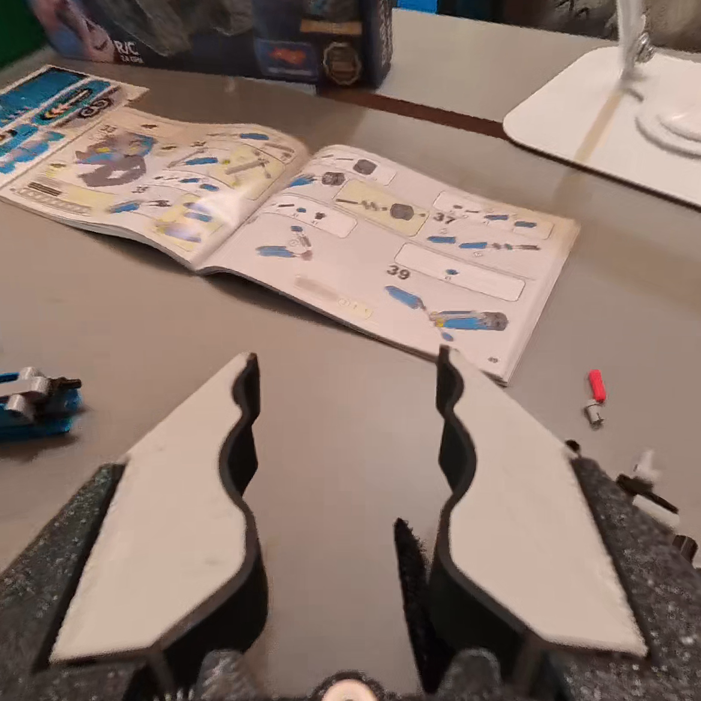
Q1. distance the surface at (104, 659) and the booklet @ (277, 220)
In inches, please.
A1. Estimated: 10.2 inches.

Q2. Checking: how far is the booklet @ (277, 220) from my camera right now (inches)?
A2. Roughly 11.4 inches from the viewpoint.

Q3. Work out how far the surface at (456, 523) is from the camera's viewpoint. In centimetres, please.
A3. Around 7.5 centimetres.

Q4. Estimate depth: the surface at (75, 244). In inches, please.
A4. About 12.4 inches from the camera.

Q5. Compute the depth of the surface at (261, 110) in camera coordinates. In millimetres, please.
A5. The camera is 406 millimetres from the surface at (261, 110).

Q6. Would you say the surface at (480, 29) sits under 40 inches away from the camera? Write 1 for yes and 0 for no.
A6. 1

